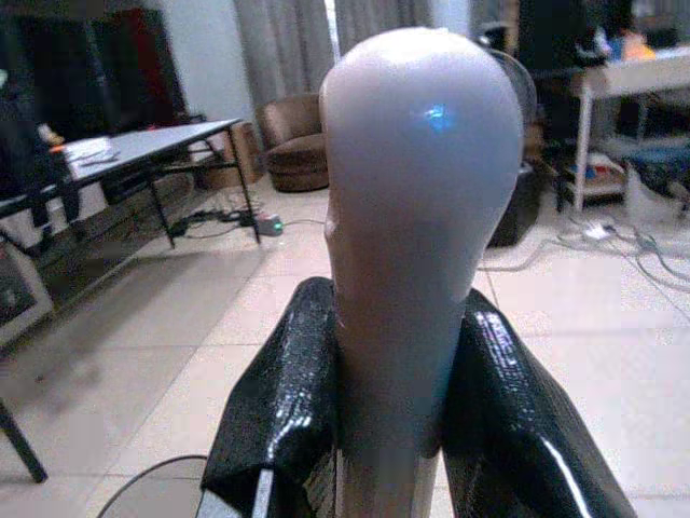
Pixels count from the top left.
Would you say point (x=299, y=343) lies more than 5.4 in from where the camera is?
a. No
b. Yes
a
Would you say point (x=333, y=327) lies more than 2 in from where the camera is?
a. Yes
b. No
a
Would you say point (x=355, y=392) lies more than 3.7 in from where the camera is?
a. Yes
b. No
b
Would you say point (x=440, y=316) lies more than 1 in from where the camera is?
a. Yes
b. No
a
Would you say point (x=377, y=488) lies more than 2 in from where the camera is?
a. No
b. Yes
b
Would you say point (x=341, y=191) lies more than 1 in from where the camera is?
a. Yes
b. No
a
